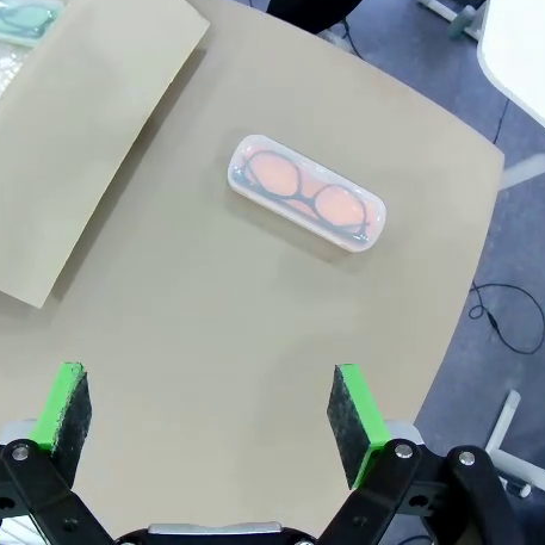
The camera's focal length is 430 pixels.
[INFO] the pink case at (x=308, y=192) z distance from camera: 42 centimeters
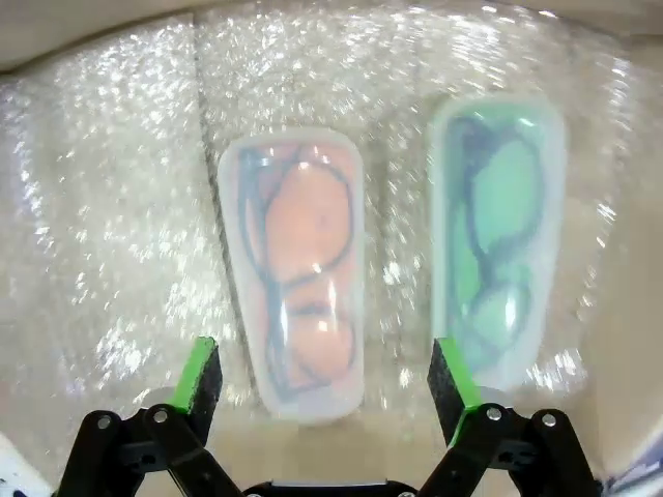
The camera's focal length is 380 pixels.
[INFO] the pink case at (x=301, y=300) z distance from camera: 20 centimeters
